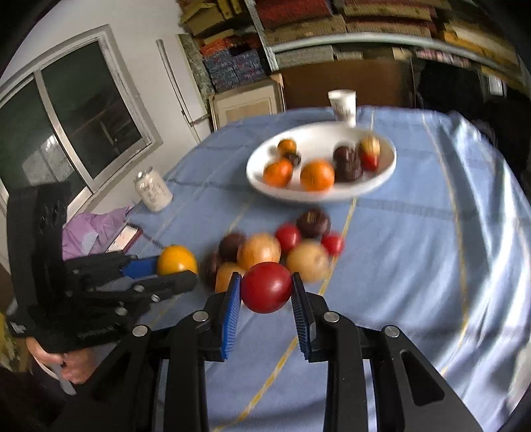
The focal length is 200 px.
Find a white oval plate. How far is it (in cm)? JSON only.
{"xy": [316, 140], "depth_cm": 39.5}
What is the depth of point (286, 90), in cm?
116.6
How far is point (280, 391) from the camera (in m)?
0.131
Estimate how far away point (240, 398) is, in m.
0.131
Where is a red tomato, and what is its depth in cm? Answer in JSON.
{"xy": [266, 285], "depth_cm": 10.6}
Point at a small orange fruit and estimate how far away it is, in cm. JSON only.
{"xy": [318, 174], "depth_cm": 25.3}
